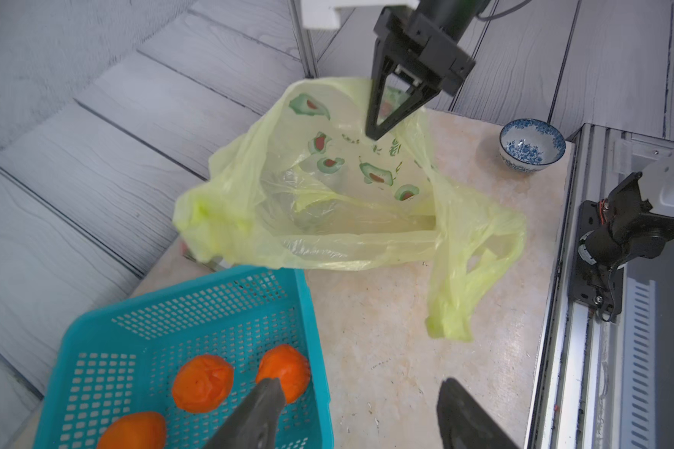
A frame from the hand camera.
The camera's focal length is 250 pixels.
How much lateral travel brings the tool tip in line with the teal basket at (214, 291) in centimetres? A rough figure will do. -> Left: 21 centimetres
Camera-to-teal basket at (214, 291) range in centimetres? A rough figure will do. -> Approximately 39 centimetres
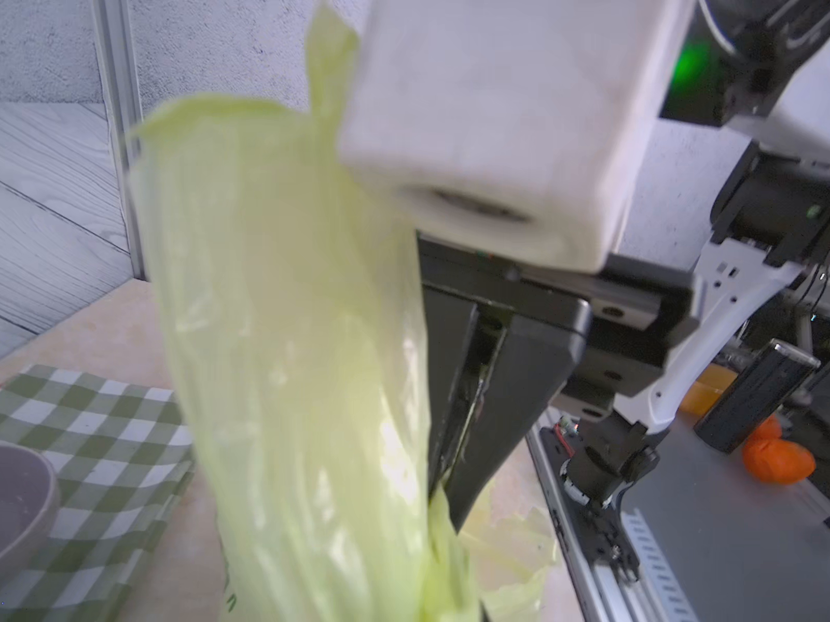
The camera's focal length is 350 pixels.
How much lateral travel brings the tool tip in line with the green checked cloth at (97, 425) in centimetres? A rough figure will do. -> Left: 32 centimetres
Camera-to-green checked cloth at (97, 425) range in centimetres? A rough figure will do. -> Approximately 36 centimetres
